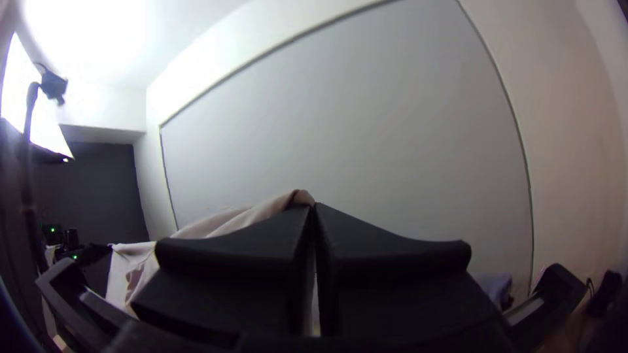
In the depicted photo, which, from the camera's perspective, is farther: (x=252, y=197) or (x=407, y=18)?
(x=252, y=197)

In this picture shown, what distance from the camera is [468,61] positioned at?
0.669 metres

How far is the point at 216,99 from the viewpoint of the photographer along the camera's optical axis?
1.094 m

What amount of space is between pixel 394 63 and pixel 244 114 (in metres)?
0.694

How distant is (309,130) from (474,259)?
85.8cm

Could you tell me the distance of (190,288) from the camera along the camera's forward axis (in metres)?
0.033

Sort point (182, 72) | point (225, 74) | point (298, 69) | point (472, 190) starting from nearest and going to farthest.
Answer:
point (472, 190), point (298, 69), point (225, 74), point (182, 72)

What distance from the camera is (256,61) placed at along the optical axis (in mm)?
1018

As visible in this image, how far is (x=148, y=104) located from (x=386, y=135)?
5.813 ft

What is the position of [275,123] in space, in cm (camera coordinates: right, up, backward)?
(-16.9, 11.1, -95.0)

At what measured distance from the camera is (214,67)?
44.62 inches

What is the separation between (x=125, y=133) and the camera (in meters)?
1.355

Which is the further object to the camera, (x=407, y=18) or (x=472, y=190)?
(x=407, y=18)

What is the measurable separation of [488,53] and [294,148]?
2.973 feet

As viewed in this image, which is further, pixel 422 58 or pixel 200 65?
pixel 200 65

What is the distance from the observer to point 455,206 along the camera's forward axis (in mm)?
680

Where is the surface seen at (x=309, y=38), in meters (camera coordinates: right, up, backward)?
(-0.025, 0.494, -0.915)

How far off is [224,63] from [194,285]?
1271 millimetres

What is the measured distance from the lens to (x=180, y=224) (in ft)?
3.907

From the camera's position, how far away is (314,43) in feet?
2.962

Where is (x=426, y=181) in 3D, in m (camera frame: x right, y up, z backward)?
(0.396, -0.112, -0.725)

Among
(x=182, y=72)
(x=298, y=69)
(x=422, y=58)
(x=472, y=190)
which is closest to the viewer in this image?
(x=472, y=190)

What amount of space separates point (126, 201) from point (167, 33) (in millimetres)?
1371
